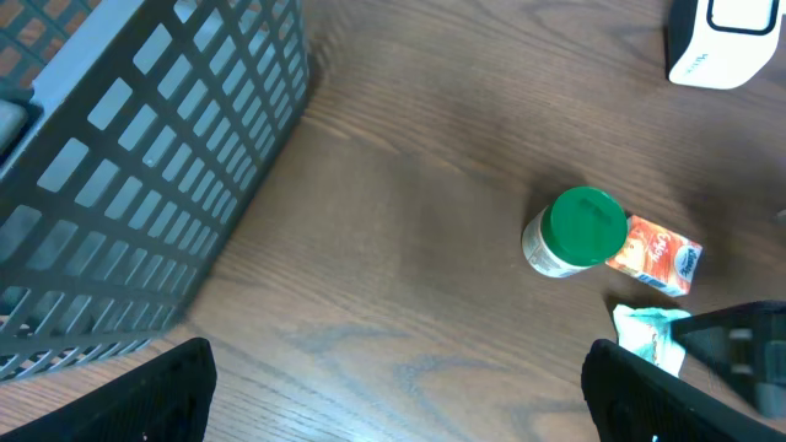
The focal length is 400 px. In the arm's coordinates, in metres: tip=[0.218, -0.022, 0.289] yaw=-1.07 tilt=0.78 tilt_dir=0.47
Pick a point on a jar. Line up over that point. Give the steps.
Jar: at (574, 235)
Spot straight below the gripper: (384, 356)
Error right in the picture ≈ 0.155 m
Error up in the picture ≈ 0.096 m
Picture right, in the arm's axes = (cos(yaw), sin(yaw)) = (cos(-1.07), sin(-1.07)) = (0.480, -0.877)
Picture up, in the arm's axes = (-sin(yaw), cos(yaw)) = (0.877, 0.480)
Move = error right · picture right + error up · picture up = 0.155 · (0.480, -0.877) + 0.096 · (0.877, 0.480) = (0.159, -0.090) m
Goal = tip + move = (0.218, -0.022) + (0.159, -0.090) = (0.377, -0.112) m
Length of the move = √(0.159² + (-0.090)²) = 0.183 m
Lined up already (within 0.02 m)? 0.183 ≥ 0.02, so no
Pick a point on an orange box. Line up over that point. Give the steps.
Orange box: at (658, 255)
Spot straight below the gripper: (384, 356)
Error right in the picture ≈ 0.260 m
Error up in the picture ≈ 0.092 m
Picture right, in the arm's axes = (cos(yaw), sin(yaw)) = (cos(-1.07), sin(-1.07)) = (0.480, -0.877)
Picture up, in the arm's axes = (-sin(yaw), cos(yaw)) = (0.877, 0.480)
Move = error right · picture right + error up · picture up = 0.260 · (0.480, -0.877) + 0.092 · (0.877, 0.480) = (0.205, -0.184) m
Goal = tip + move = (0.218, -0.022) + (0.205, -0.184) = (0.423, -0.206) m
Length of the move = √(0.205² + (-0.184)²) = 0.275 m
Lined up already (within 0.02 m)? 0.275 ≥ 0.02, so no
